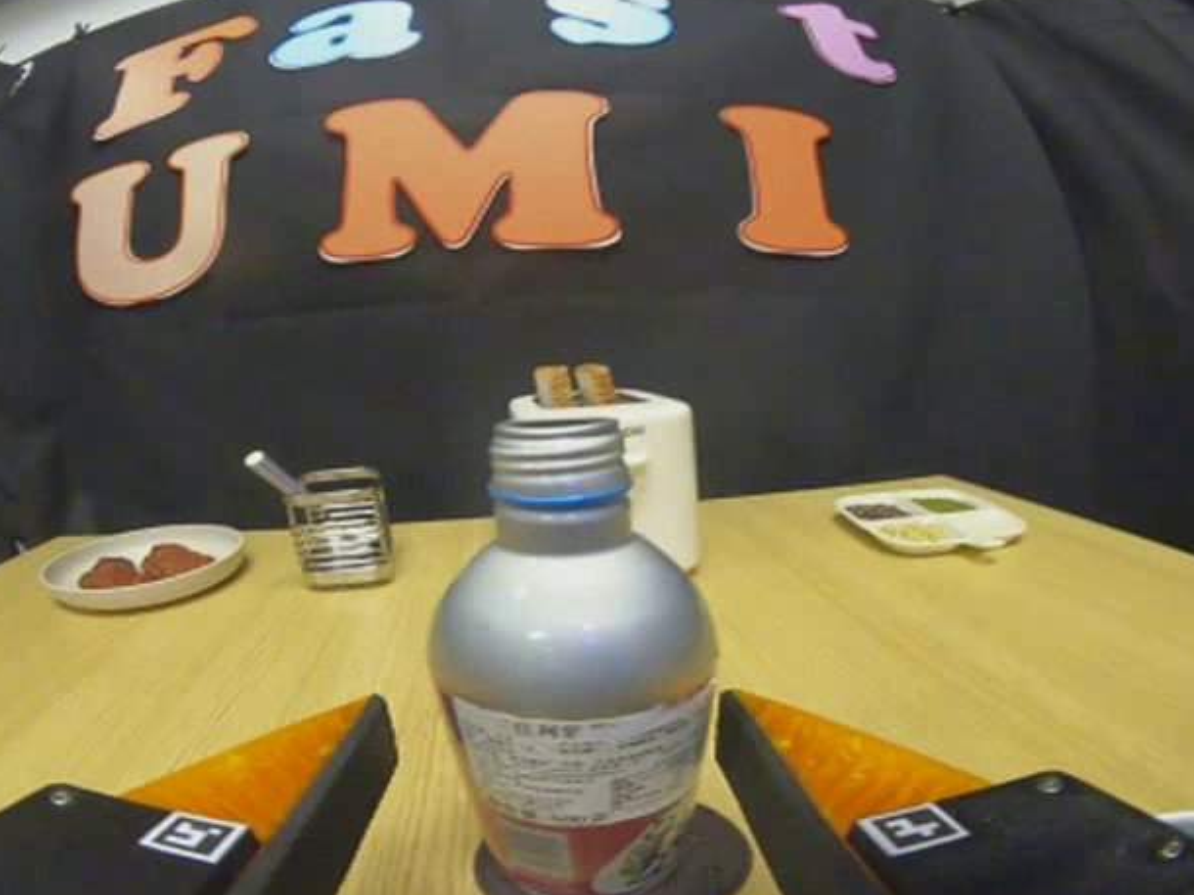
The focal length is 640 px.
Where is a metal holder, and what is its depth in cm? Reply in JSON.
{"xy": [341, 523], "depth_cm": 50.9}
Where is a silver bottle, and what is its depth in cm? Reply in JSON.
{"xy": [574, 674], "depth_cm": 11.8}
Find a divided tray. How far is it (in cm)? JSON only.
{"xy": [932, 519], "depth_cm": 52.6}
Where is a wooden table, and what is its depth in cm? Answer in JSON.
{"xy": [1030, 655], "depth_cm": 28.4}
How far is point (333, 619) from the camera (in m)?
0.448
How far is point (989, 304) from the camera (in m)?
0.752
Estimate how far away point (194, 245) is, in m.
0.729
